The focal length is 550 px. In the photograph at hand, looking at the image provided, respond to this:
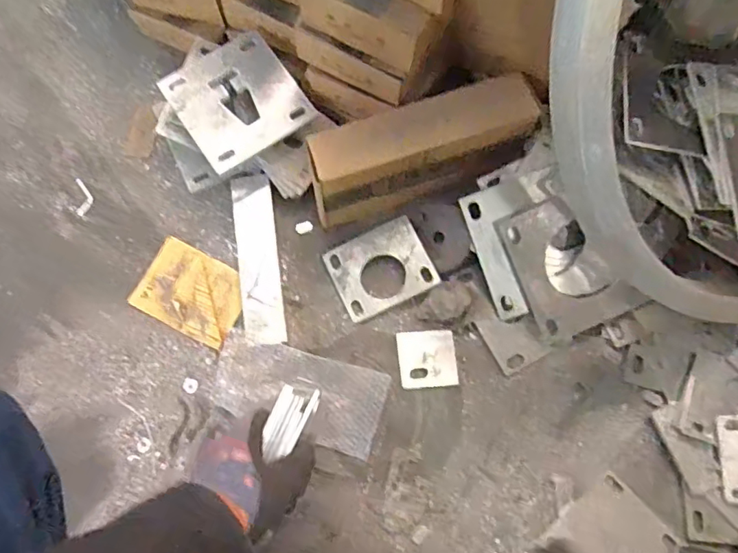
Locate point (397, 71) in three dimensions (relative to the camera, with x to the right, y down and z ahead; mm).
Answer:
(30, -223, 596)

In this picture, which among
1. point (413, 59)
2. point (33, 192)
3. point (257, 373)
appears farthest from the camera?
point (33, 192)

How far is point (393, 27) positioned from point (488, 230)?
259 millimetres

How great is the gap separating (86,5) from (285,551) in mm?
806

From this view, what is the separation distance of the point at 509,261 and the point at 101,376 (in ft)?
1.719

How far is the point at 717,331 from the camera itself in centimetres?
67.5

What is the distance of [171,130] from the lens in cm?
70.7

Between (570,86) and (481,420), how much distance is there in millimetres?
396

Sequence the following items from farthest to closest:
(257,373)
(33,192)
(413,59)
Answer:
1. (33,192)
2. (257,373)
3. (413,59)

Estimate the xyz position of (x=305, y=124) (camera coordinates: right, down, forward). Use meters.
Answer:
(-0.081, -0.192, 0.687)

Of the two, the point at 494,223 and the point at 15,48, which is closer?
the point at 494,223

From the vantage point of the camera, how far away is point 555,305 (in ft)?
2.248

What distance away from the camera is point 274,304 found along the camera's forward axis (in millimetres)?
670

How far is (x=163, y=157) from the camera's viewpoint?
737 mm

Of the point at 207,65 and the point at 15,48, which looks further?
the point at 15,48

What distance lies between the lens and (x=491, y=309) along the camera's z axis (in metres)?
0.696

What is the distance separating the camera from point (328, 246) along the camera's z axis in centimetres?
71.3

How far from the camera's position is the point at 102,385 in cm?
65.8

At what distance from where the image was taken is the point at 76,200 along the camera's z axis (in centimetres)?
72.0

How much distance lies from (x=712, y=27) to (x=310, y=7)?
1.430 ft

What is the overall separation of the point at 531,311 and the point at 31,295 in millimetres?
630

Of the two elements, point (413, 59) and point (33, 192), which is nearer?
point (413, 59)

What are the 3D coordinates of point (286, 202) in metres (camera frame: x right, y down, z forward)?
(-0.110, -0.098, 0.724)
